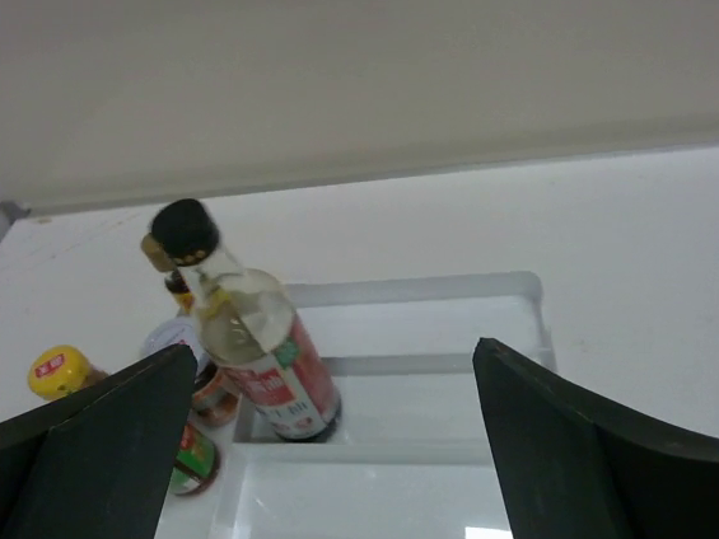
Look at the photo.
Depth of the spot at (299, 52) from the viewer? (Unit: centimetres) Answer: About 53.5 cm.
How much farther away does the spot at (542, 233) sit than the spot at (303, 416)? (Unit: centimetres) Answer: About 15.0 cm.
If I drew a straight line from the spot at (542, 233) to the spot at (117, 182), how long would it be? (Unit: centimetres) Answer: About 58.3 cm.
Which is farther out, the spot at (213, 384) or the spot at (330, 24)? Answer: The spot at (330, 24).
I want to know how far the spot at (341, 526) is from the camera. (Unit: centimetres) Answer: About 37.9 cm.
